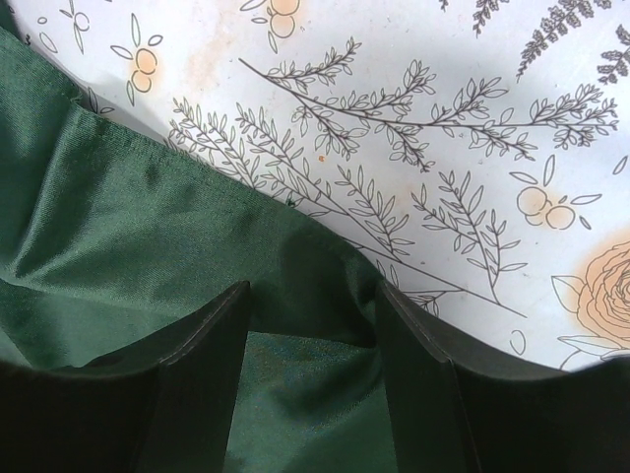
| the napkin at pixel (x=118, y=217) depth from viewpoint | 6.5 in |
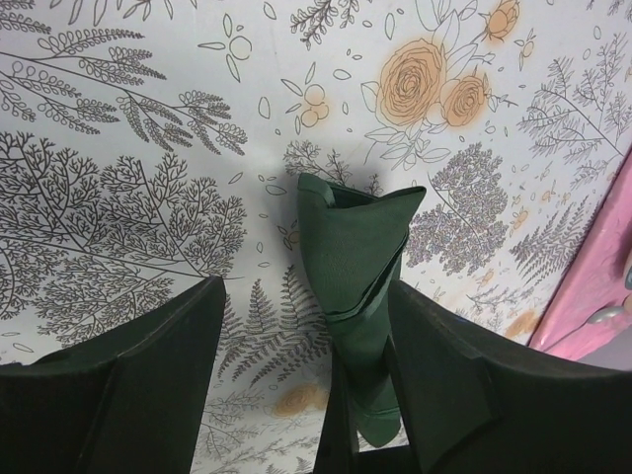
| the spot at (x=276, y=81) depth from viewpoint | 5.9 in |
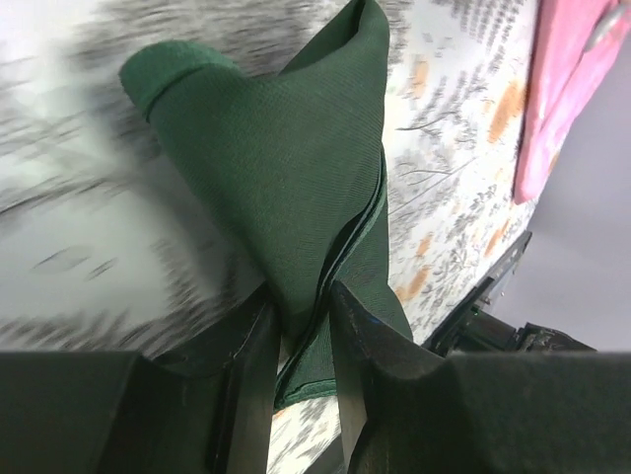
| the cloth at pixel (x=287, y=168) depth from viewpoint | 3.1 in |
